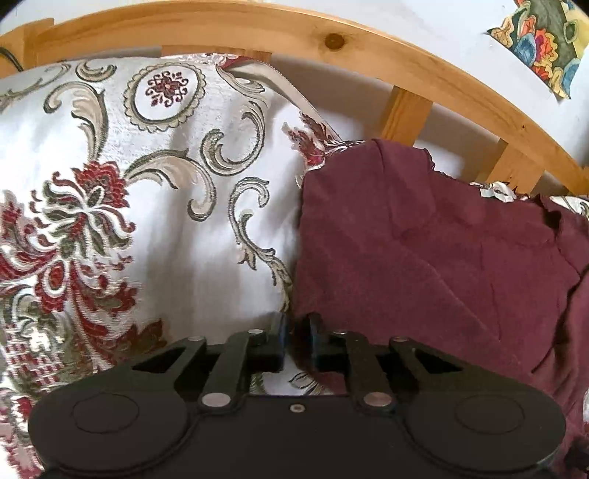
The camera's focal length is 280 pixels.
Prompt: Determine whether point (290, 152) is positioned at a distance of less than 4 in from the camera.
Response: no

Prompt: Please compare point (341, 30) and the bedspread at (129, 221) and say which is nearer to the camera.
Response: the bedspread at (129, 221)

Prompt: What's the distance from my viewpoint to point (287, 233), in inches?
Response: 8.6 in

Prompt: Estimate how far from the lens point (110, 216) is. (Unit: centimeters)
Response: 13.8 cm

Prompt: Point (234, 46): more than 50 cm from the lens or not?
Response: no

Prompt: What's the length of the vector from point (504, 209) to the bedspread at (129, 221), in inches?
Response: 15.4 in

